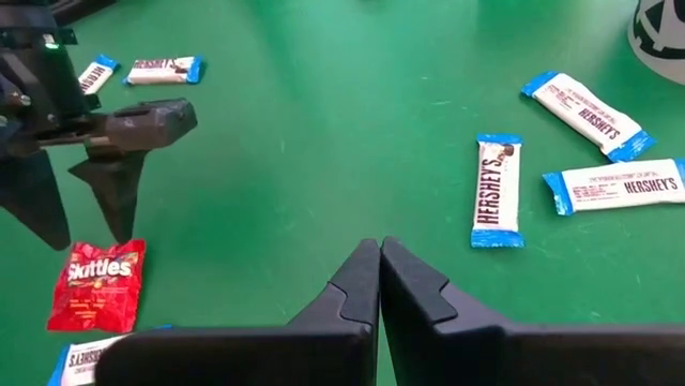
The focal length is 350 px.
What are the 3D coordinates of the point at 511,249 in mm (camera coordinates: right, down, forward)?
(113, 39, 242)

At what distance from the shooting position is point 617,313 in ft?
0.706

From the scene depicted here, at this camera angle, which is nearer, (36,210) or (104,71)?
(36,210)

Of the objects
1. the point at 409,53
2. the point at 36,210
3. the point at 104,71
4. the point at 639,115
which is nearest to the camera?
the point at 36,210

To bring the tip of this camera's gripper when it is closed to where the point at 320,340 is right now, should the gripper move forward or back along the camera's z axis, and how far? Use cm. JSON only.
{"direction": "back", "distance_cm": 7.5}

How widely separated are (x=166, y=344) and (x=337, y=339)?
0.017 metres

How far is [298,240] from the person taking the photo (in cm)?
27.4

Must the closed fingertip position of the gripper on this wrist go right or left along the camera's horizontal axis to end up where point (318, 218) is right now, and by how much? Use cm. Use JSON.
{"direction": "left", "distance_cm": 3.5}

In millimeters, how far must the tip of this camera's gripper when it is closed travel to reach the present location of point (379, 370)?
154

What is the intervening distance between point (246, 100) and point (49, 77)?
16.2cm

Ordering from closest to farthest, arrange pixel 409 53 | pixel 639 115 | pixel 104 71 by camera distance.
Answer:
pixel 639 115, pixel 409 53, pixel 104 71

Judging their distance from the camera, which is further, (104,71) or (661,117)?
(104,71)

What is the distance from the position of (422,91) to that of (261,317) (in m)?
0.229

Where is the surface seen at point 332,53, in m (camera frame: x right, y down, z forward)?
(-0.017, -0.139, 0.348)

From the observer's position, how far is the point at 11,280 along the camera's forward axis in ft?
1.016

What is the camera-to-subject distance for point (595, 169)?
0.245 meters

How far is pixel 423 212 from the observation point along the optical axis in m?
0.264

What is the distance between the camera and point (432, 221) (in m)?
0.260

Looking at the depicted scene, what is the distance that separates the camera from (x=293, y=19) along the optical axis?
0.378m

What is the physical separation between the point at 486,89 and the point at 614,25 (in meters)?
0.127

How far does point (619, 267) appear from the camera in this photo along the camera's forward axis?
8.86 inches

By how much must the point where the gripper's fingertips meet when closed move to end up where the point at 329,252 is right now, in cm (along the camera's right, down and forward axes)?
(-2.6, 2.7, 15.6)

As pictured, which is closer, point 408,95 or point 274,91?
point 408,95

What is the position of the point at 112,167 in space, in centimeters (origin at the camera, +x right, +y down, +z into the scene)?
(-15.1, -1.6, 22.0)

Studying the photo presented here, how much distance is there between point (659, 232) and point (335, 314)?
0.268 m

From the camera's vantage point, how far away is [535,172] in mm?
261

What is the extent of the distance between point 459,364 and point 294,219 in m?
0.241
